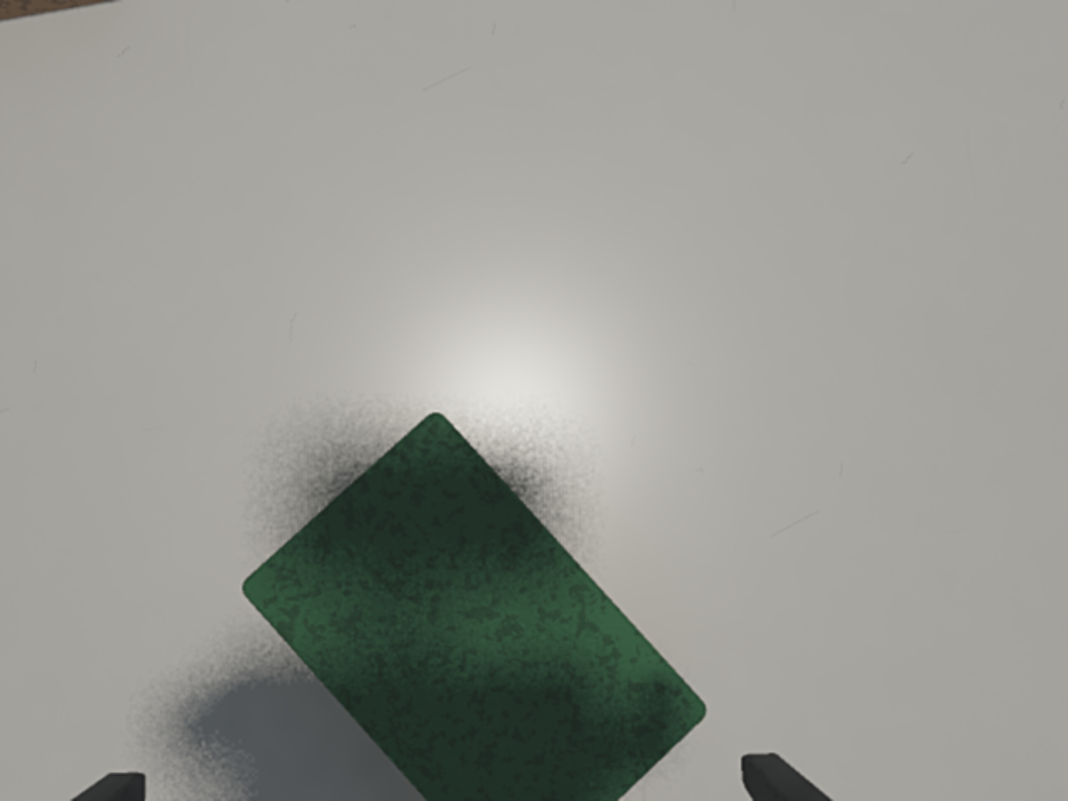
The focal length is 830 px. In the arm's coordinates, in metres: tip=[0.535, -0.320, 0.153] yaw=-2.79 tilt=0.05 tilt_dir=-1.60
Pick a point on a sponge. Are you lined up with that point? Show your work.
Sponge: at (471, 634)
Where the gripper would land: (455, 669)
Error right in the picture: about 0.004 m
Error up in the picture: about 0.009 m
Picture right, in the arm's axes = (cos(yaw), sin(yaw)) = (cos(-2.79), sin(-2.79)) = (-0.939, -0.344)
Picture up, in the arm's axes = (-sin(yaw), cos(yaw)) = (0.344, -0.939)
Move = error right * picture right + error up * picture up = 0.004 * (-0.939, -0.344) + 0.009 * (0.344, -0.939) = (-0.001, -0.010) m
Goal = tip + move = (0.535, -0.320) + (-0.001, -0.010) = (0.534, -0.330) m
Length of the move = sqrt((-0.001)^2 + (-0.010)^2) = 0.010 m
Lined up (within 0.02 m)? 0.010 < 0.02, so yes
